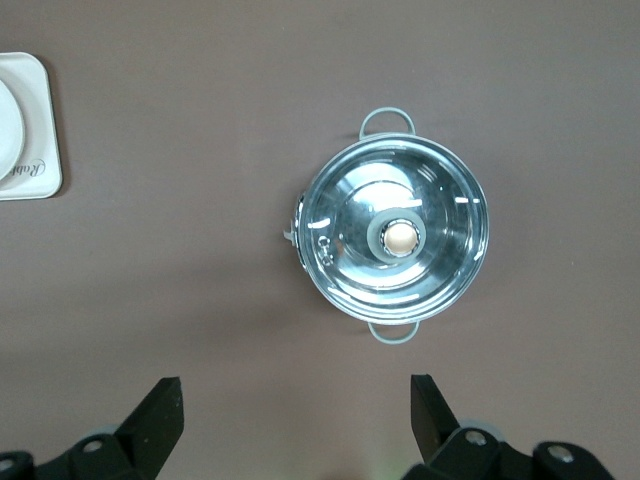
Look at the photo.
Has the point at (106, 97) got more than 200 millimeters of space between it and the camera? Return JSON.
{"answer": true}
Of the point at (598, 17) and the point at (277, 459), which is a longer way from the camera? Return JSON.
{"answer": "point at (277, 459)"}
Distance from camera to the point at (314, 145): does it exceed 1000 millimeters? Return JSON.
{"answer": false}
